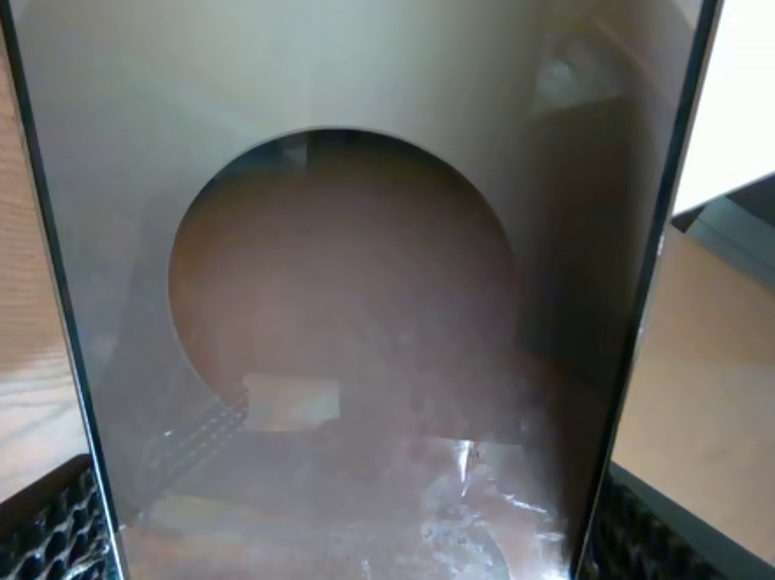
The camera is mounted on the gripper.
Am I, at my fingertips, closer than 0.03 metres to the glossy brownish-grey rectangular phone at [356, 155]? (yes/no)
No

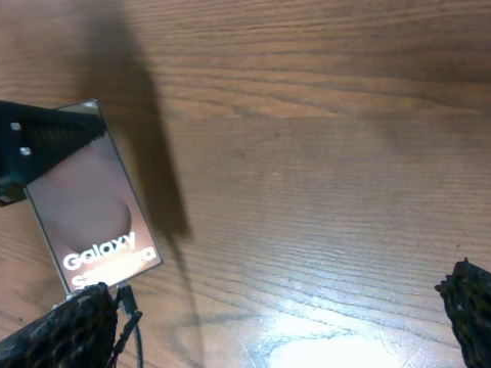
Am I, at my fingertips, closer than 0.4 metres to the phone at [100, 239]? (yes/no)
Yes

